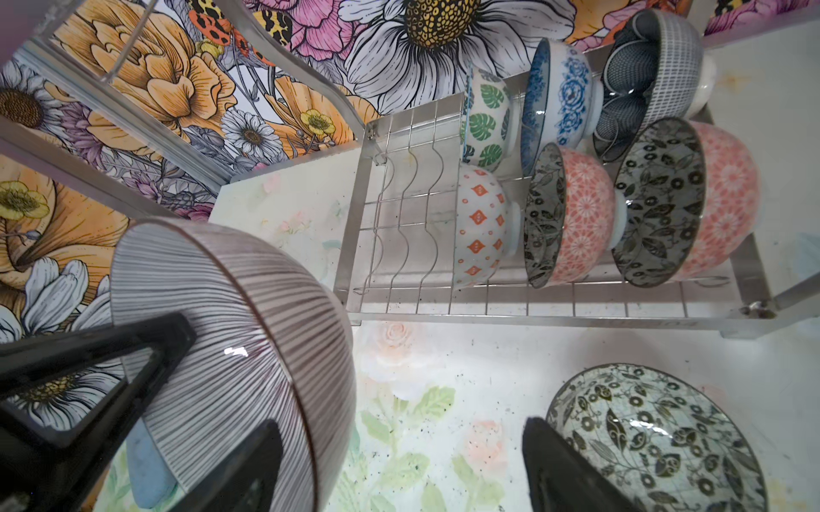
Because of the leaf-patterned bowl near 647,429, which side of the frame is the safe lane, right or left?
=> Left
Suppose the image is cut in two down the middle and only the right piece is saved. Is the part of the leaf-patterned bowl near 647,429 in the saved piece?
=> Yes
